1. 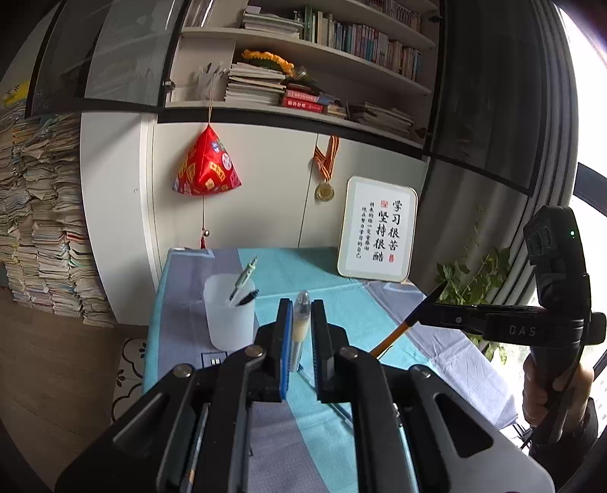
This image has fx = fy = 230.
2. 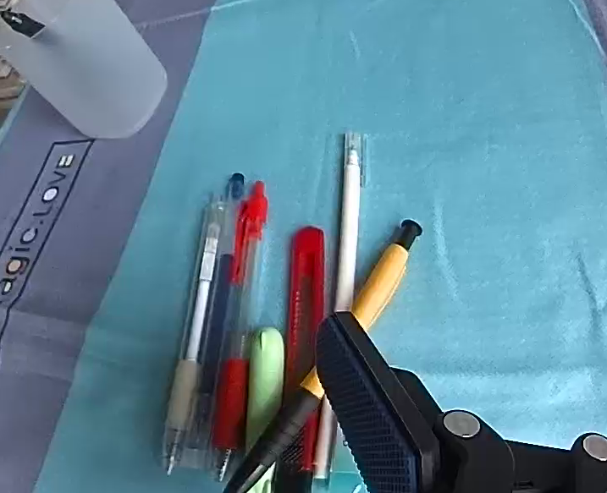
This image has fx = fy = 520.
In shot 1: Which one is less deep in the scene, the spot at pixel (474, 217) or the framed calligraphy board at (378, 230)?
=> The framed calligraphy board at (378, 230), by the look of it.
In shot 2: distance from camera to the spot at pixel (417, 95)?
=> It's 9.9 in away.
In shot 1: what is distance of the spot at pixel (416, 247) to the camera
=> That's 41.4 in.
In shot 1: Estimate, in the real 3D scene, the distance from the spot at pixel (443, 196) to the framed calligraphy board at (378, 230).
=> Best guess: 23.1 in.
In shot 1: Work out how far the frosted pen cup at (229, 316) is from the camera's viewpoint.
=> Estimated at 10.6 in.
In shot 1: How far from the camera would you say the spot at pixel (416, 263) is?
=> The depth is 41.4 in.
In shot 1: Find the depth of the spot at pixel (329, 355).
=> 3.1 in from the camera.
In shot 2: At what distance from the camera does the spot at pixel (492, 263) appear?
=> That's 7.9 in.
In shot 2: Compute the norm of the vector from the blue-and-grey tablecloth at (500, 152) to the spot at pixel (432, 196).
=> approx 1.5 in
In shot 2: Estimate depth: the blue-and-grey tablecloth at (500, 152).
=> Around 8.7 in.
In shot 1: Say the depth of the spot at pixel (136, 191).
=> Approximately 20.8 in.
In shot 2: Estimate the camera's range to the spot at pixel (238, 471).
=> Roughly 6.8 in from the viewpoint.
